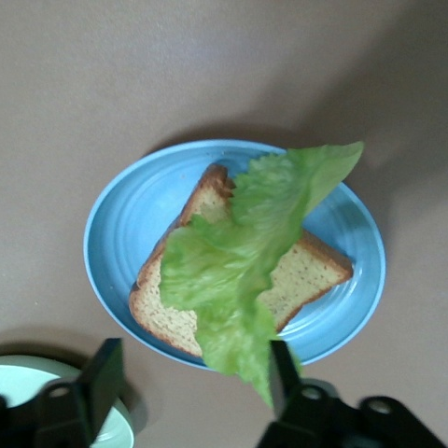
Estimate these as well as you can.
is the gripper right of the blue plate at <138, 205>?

Yes.

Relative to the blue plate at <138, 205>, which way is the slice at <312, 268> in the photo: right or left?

Right.

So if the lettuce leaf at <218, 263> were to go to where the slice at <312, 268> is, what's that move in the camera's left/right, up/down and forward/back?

5.8 cm to the right; 0.7 cm down; 3.9 cm forward.

